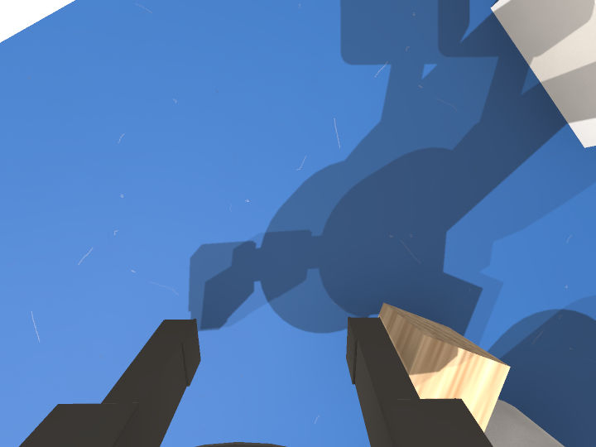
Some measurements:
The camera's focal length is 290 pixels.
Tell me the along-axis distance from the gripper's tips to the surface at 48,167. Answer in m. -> Still 0.026 m.
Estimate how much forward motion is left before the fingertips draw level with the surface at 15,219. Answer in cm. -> Still 2.0 cm.
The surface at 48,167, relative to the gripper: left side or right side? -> Should be left.
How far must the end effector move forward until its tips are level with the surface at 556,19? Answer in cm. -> I'd say 4.0 cm.
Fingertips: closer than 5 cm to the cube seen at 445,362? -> Nope.
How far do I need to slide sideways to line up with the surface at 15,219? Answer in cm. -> Should be 11.5 cm left.
